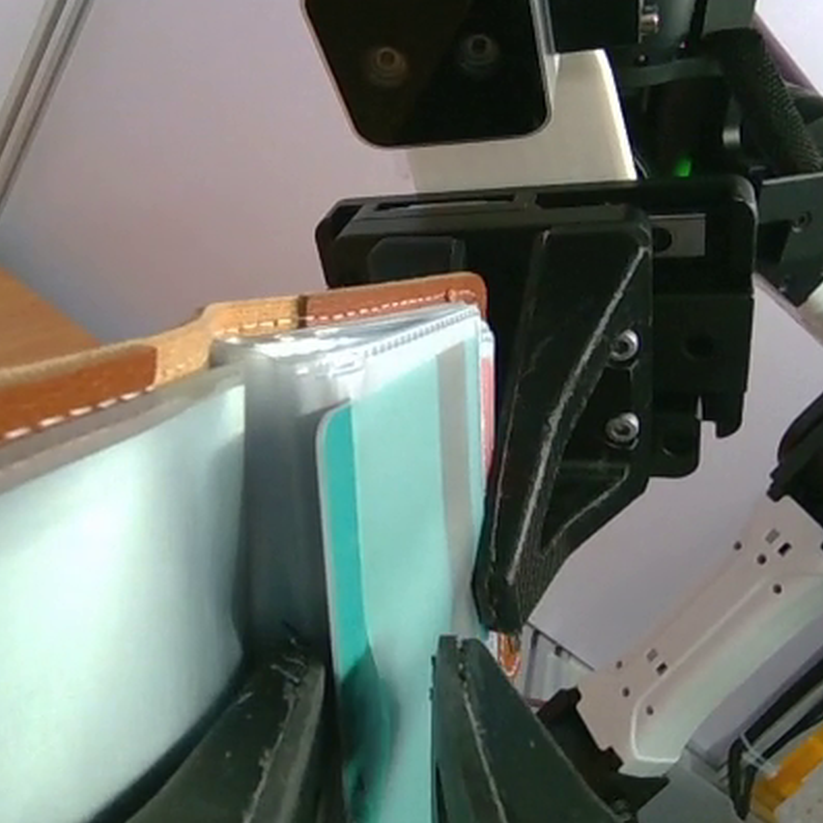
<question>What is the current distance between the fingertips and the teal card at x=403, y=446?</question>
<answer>0.028 metres</answer>
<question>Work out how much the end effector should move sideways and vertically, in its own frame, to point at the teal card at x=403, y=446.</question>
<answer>0.003 metres to the right, 0.024 metres up</answer>
